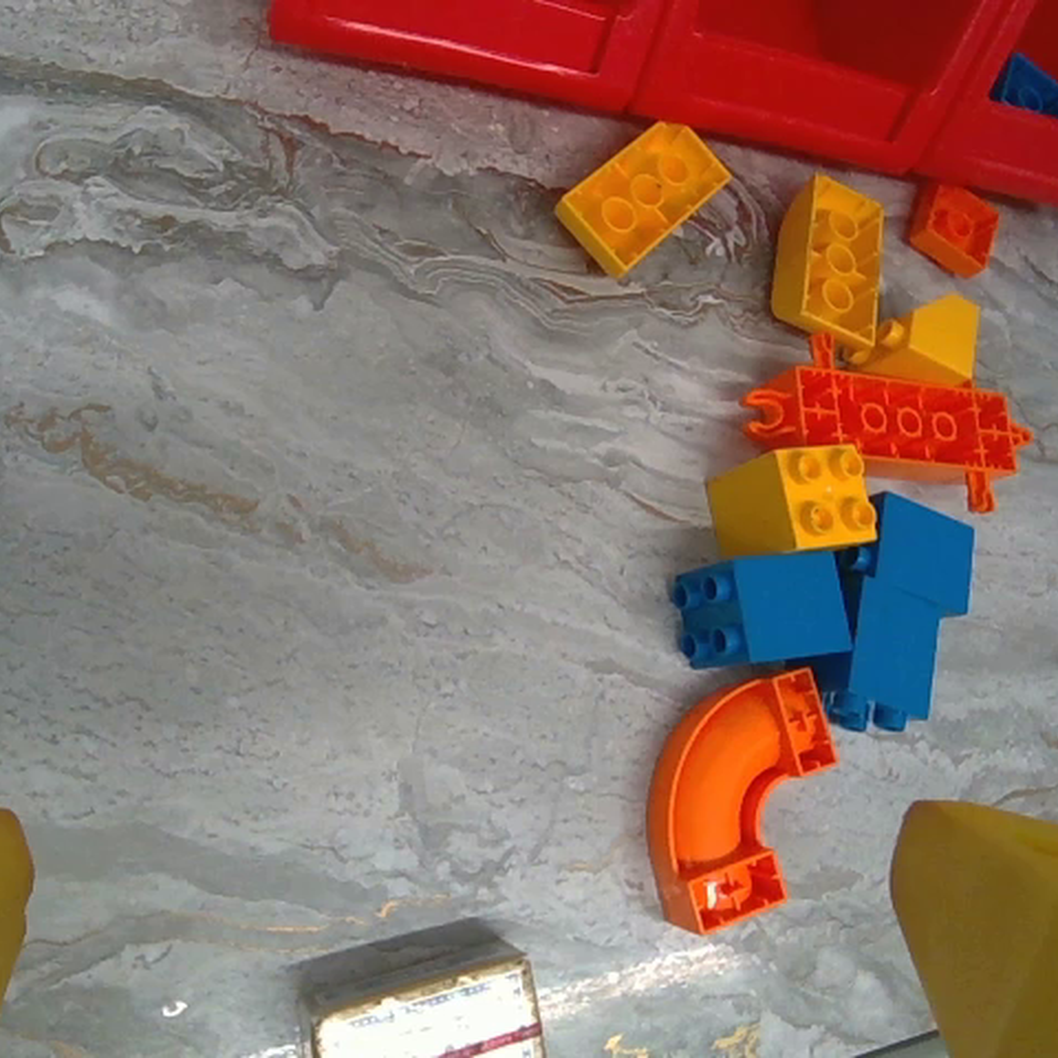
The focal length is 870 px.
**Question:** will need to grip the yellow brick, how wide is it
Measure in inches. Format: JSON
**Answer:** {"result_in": 1.3}

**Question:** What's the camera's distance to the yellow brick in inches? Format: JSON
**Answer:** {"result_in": 11.6}

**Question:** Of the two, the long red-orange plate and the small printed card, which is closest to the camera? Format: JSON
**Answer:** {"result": "small printed card"}

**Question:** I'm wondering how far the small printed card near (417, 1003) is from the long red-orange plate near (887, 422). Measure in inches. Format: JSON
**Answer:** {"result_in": 9.6}

